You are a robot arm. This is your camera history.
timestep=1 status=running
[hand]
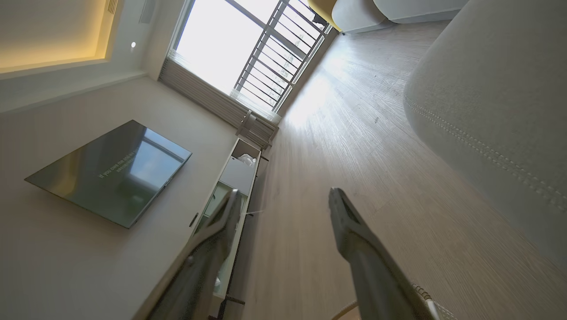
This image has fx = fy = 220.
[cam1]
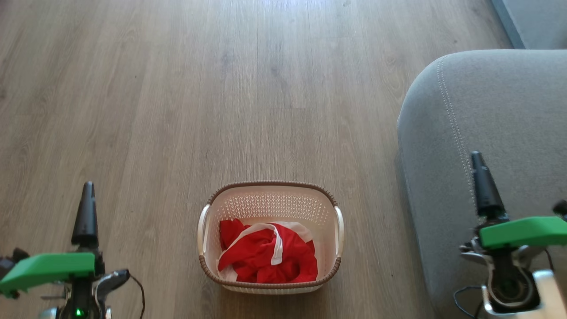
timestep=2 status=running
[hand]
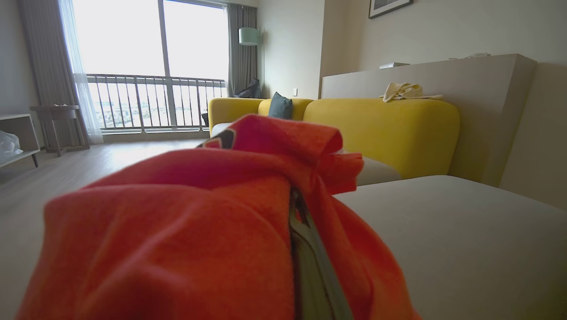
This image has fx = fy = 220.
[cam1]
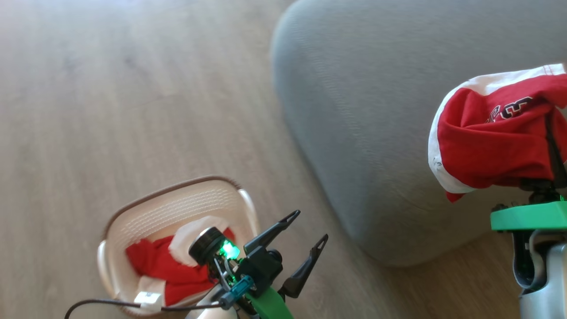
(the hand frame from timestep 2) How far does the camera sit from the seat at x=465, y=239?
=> 0.46 meters
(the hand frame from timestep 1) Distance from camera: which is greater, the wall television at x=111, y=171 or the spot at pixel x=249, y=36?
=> the spot at pixel x=249, y=36
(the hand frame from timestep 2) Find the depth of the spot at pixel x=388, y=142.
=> 1.08 meters
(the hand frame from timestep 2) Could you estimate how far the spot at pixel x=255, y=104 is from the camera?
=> 2.74 meters
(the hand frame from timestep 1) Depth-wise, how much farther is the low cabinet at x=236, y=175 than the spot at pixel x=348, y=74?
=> 0.39 meters
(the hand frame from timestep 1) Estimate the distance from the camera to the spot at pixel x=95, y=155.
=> 1.79 meters
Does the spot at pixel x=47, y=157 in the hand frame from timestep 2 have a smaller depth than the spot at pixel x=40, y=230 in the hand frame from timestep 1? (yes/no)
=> no
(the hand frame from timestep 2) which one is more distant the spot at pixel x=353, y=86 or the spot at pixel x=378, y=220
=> the spot at pixel x=353, y=86
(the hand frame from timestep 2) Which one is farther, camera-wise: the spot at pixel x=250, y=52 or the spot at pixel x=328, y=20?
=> the spot at pixel x=250, y=52
